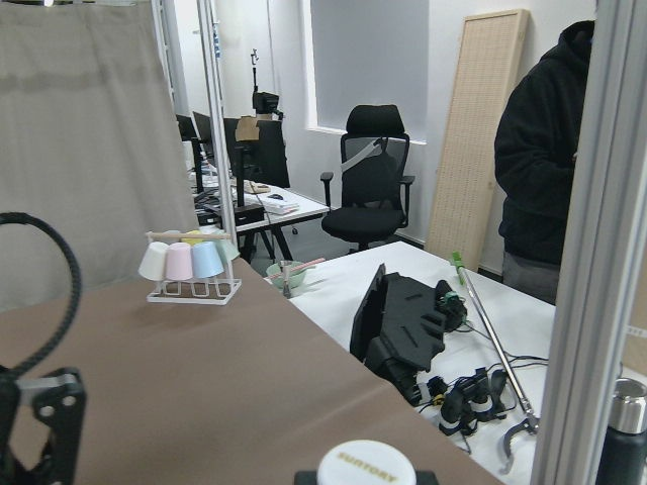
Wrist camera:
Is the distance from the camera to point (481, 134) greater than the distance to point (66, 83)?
yep

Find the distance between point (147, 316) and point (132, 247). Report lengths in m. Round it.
0.4

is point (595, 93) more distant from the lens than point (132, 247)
nope

